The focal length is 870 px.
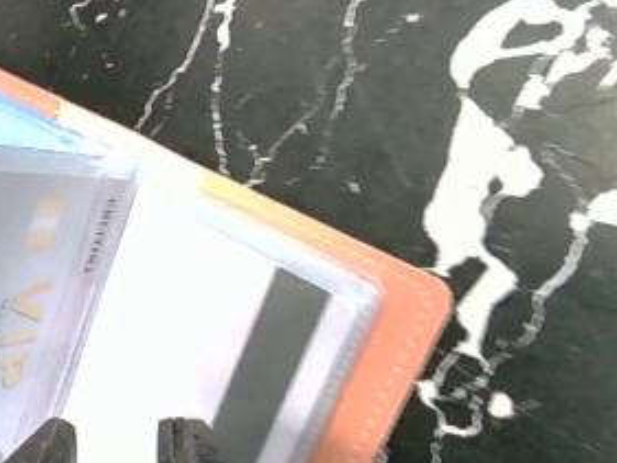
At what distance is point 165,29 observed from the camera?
0.646 feet

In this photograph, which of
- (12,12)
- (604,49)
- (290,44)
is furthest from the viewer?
(12,12)

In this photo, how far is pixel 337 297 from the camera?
16.9 centimetres

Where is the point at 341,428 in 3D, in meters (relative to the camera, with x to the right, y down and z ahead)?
(0.006, 0.039, 0.170)

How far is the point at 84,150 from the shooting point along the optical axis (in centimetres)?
19.0

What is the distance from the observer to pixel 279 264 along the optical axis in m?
0.174

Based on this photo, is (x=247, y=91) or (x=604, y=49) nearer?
(x=604, y=49)

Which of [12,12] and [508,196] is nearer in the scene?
[508,196]

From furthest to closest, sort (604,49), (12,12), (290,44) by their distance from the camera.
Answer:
1. (12,12)
2. (290,44)
3. (604,49)

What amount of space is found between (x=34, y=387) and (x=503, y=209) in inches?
4.13

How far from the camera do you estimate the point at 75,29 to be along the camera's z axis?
20.6 cm

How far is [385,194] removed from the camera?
6.99 inches

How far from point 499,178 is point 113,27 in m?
0.094

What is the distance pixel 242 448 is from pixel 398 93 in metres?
0.077

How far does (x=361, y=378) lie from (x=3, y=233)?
0.074 m

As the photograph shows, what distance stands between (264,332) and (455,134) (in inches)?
2.06

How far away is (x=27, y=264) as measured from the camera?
16.8cm

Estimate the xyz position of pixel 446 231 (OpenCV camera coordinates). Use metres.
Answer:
(0.026, 0.000, 0.173)

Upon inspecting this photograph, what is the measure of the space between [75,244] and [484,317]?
0.274 ft

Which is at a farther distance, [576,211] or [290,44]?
[290,44]

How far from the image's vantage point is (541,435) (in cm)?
16.5

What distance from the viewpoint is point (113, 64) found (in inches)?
7.95

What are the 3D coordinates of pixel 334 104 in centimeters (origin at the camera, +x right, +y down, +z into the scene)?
(0.5, -2.5, 18.2)
